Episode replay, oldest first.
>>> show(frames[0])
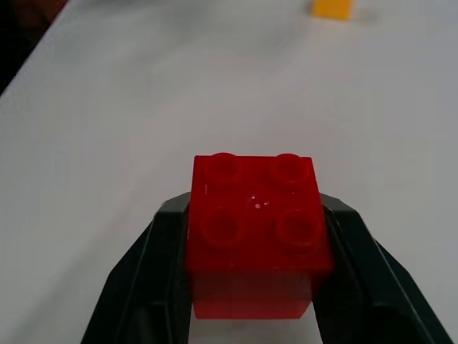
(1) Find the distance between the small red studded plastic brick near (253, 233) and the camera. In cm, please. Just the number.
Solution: 6.9
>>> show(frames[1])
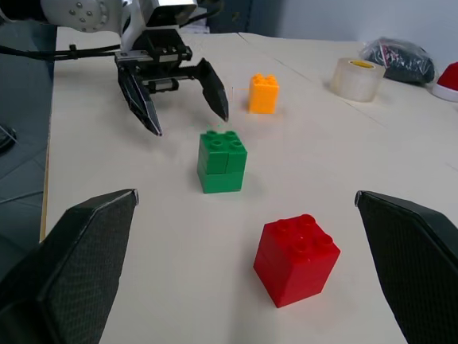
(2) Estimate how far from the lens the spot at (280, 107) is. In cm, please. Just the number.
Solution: 42.2
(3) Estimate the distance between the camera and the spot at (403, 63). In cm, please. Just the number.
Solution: 62.0
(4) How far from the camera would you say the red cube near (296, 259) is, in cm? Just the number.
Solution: 15.5
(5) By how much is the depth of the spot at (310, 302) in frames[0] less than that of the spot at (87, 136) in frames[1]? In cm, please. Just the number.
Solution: 21.8
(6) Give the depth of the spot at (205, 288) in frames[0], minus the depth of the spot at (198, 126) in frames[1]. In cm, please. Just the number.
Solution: -26.9
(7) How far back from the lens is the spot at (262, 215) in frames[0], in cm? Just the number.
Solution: 7.2
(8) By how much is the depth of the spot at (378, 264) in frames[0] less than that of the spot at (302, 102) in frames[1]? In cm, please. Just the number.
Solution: 39.2
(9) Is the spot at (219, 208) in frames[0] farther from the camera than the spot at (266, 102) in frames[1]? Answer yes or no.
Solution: No.
